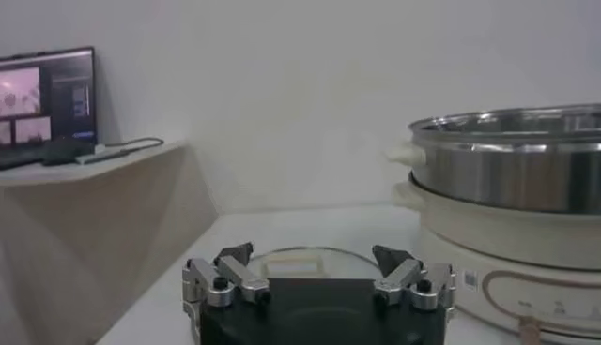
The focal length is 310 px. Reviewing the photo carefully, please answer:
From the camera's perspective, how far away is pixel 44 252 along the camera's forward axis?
90.1 cm

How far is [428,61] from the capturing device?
66.6 cm

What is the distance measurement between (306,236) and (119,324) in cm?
34.1

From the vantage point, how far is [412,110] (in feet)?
2.280

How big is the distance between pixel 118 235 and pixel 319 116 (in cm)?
64.9

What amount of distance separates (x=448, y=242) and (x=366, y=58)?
1.504ft

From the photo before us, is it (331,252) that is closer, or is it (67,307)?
(331,252)

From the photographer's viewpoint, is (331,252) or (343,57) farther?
(343,57)

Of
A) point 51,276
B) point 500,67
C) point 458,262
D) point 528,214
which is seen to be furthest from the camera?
point 51,276

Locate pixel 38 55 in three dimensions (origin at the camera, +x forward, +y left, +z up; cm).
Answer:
(77.0, 66.2, 29.7)

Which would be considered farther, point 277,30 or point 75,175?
point 277,30

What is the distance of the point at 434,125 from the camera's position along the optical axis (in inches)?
19.30

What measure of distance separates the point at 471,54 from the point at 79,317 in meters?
1.289

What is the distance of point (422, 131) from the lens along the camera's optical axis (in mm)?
381

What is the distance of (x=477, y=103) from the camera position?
67.1cm

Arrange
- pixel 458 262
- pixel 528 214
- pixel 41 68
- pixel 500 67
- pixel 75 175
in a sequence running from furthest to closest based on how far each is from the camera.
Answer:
pixel 41 68, pixel 500 67, pixel 75 175, pixel 458 262, pixel 528 214

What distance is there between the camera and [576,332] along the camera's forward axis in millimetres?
291

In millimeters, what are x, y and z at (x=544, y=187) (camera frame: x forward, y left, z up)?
(279, -221, -12)

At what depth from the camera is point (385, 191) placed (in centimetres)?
74.8

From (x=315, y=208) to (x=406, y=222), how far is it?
0.730ft

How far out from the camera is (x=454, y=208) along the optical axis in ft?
1.145

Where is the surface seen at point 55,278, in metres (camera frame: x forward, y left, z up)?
(0.918, 0.739, -0.315)

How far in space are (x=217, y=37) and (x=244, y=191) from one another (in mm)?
373
